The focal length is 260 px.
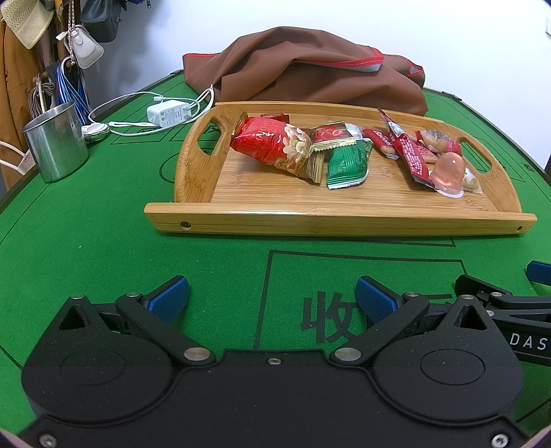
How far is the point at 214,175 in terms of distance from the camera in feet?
0.752

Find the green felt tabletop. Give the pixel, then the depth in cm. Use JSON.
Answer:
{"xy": [103, 234], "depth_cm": 19.1}

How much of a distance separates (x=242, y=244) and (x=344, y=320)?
0.090 meters

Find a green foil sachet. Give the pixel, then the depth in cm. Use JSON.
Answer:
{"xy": [346, 165], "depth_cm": 21.7}

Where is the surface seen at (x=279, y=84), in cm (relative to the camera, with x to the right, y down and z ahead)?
(0.8, -19.7, 34.7)

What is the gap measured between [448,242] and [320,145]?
0.491 ft

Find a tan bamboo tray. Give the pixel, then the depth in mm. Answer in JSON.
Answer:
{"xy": [310, 216], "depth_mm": 171}

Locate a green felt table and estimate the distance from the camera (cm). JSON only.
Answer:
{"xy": [86, 241], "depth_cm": 18.4}

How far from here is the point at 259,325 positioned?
13.9 centimetres

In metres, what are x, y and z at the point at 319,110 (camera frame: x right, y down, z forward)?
(0.067, -0.158, 0.354)

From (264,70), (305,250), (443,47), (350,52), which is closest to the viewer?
(305,250)

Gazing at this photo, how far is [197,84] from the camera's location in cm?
50.5

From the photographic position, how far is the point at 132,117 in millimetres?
416

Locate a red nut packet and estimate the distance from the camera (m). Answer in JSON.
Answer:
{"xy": [275, 146], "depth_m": 0.215}

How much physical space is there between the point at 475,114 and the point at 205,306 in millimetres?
844

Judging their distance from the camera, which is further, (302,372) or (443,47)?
(443,47)

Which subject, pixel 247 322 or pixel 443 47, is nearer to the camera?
pixel 247 322

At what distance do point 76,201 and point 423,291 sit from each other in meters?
0.341

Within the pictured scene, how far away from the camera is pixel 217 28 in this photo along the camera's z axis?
66.2 cm

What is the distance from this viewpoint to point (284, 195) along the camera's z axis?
215 mm

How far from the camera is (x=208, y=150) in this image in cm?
28.8

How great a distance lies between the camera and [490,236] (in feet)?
0.617
